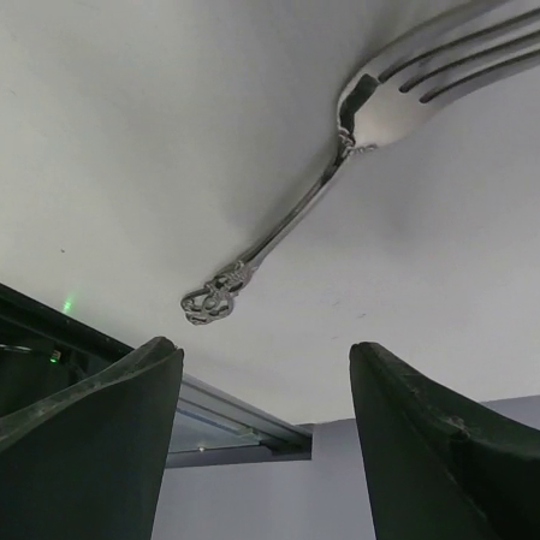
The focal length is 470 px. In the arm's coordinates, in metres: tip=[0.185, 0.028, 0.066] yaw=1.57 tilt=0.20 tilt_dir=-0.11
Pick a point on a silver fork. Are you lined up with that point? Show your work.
Silver fork: at (416, 75)
Where the gripper would land: (267, 217)
Gap right in the picture ~ 0.039 m
Gap up in the picture ~ 0.061 m
Picture right, in the arm's axes = (cos(yaw), sin(yaw)) = (cos(1.57), sin(1.57)) = (0.001, 1.000)
Picture up, in the arm's axes = (-sin(yaw), cos(yaw)) = (-1.000, 0.001)
Move = gap right * picture right + gap up * picture up = 0.039 * (0.001, 1.000) + 0.061 * (-1.000, 0.001) = (-0.061, 0.039) m
Goal = tip + move = (0.185, 0.028) + (-0.061, 0.039) = (0.124, 0.067) m
Length of the move = sqrt((-0.061)**2 + 0.039**2) = 0.072 m
Lined up (within 0.02 m)? 0.072 >= 0.02, so no
